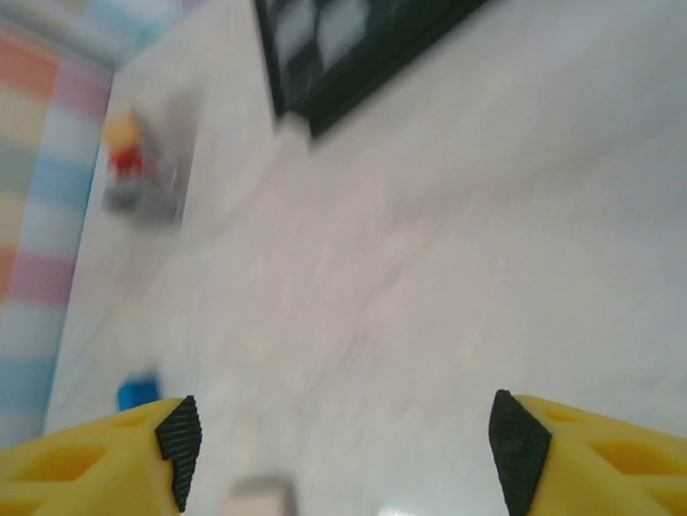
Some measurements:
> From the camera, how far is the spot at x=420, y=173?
28.0 cm.
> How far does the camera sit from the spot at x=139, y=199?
46.1 cm.
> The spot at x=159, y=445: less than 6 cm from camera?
Nope.
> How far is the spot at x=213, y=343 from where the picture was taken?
40.2 cm.
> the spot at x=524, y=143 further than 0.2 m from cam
Yep.
